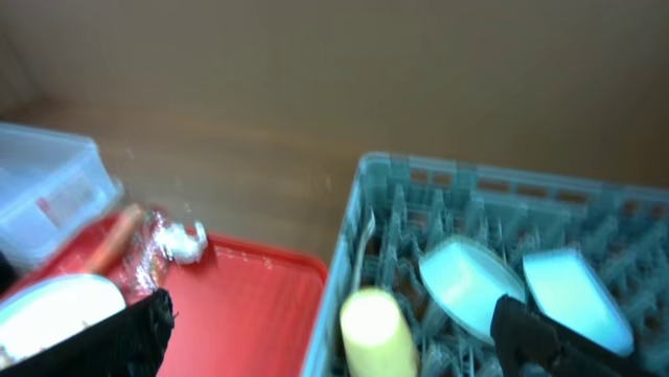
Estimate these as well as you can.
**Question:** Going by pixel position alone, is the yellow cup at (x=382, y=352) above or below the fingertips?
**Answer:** below

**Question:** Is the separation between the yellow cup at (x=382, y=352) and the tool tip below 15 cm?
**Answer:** no

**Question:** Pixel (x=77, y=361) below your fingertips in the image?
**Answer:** yes

